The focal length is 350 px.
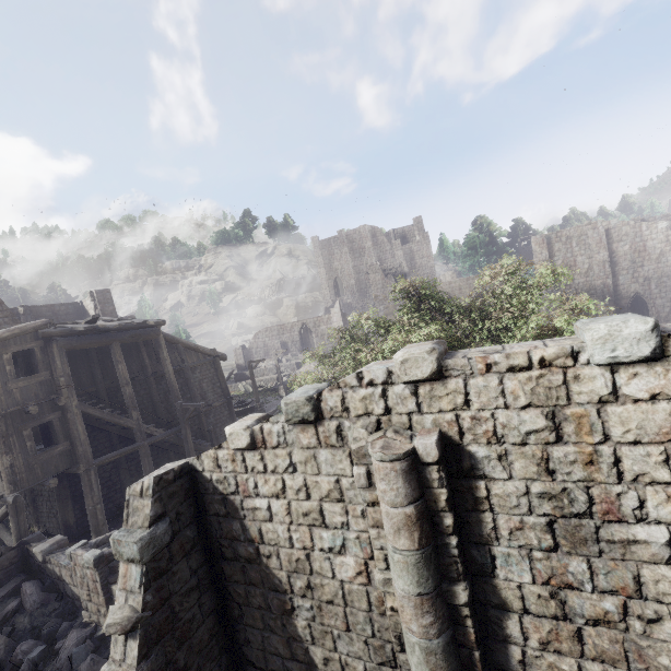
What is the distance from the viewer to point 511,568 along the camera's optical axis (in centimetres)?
469

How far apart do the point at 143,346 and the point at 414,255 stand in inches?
2016

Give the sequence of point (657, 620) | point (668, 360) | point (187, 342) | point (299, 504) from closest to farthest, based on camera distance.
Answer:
point (668, 360) < point (657, 620) < point (299, 504) < point (187, 342)

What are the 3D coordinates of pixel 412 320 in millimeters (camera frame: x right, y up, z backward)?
(2352, 448, -10609)

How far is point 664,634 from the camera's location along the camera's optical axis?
4000 mm

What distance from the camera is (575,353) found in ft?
13.2

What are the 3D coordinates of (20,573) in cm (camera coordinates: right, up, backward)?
(-1028, -776, -1157)

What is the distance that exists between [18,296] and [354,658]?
10240 centimetres

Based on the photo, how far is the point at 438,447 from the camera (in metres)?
4.58

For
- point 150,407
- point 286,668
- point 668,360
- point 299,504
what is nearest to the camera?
point 668,360

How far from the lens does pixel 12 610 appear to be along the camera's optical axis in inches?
407

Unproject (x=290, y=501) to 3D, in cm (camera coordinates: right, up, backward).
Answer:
(-81, -296, -627)

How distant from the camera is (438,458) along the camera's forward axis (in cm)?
460

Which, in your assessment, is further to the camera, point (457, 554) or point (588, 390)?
point (457, 554)

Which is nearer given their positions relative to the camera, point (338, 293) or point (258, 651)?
point (258, 651)

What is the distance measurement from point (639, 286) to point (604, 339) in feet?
135

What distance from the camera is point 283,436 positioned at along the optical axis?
20.1 ft

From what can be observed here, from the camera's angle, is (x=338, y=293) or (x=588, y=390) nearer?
(x=588, y=390)

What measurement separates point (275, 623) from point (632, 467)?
22.3 ft

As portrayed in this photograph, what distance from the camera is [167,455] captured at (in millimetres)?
19362

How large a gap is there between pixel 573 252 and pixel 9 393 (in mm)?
44972

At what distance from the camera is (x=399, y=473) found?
4635mm

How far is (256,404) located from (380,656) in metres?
24.1
